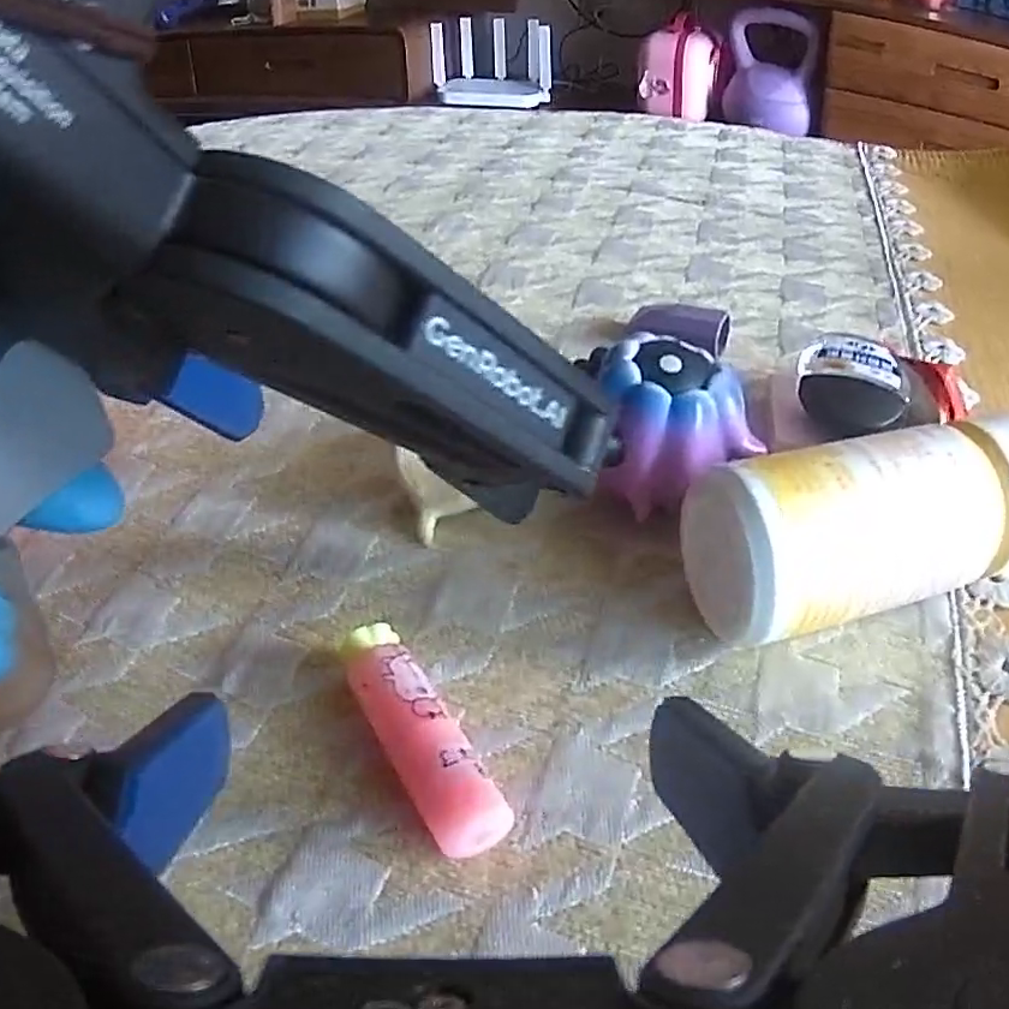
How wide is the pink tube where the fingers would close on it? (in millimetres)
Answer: 18 mm
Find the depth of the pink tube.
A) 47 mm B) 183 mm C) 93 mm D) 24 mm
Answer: B
